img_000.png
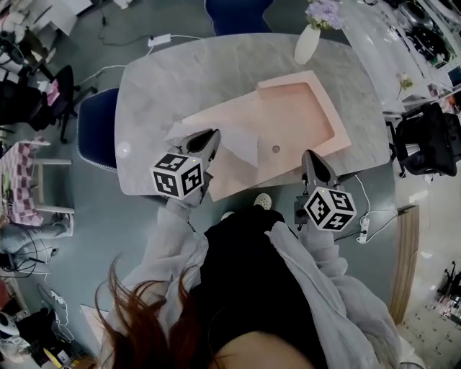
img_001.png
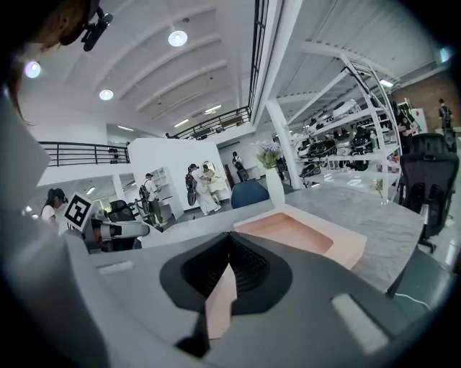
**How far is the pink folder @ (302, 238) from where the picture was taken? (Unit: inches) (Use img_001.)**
10.0 in

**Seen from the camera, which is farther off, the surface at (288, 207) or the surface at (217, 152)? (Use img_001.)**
the surface at (217, 152)

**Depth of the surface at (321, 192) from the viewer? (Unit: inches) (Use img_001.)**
19.5 in

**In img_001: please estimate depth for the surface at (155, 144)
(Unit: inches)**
140.0 in

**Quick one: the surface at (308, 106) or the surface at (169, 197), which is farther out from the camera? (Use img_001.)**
the surface at (169, 197)

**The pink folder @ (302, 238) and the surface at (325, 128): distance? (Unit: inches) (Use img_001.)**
63.7 in

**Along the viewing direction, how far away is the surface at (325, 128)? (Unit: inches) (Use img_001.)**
43.9 in

